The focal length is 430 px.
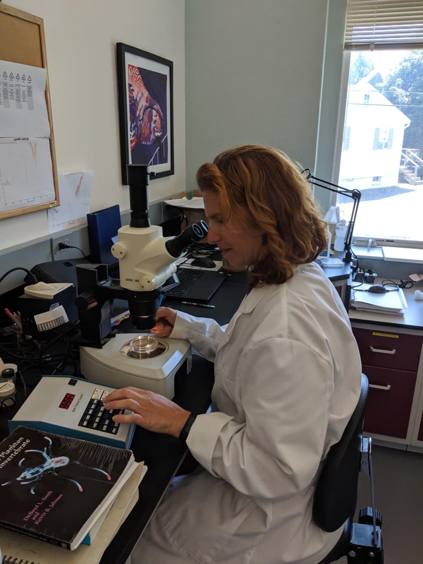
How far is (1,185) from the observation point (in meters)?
1.31

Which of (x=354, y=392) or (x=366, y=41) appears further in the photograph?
(x=366, y=41)

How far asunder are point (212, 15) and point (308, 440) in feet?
8.15

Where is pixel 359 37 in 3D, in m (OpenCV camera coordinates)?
(0.84, -1.38, 2.40)

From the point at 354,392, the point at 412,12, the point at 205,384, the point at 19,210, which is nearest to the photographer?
the point at 354,392

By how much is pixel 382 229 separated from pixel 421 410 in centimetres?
114

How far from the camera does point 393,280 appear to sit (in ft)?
8.57

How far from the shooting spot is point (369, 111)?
8.28 ft

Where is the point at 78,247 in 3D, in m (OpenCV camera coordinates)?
(-0.53, -0.14, 1.70)

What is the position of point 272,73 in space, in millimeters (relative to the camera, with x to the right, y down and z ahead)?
(353, -1210, 2473)

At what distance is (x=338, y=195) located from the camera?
2695 mm

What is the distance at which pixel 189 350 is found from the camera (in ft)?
3.88

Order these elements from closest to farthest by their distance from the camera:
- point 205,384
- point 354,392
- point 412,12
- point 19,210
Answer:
point 354,392, point 205,384, point 19,210, point 412,12

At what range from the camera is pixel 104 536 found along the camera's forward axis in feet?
2.26

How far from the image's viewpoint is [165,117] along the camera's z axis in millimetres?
2381

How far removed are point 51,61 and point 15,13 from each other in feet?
0.69

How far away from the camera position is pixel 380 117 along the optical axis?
2512 mm

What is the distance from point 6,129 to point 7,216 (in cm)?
26

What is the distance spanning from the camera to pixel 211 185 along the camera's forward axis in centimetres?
97

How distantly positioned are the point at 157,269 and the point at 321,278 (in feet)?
1.31

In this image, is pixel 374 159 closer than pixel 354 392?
No

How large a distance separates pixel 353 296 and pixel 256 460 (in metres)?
1.60

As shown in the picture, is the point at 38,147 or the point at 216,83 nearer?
the point at 38,147
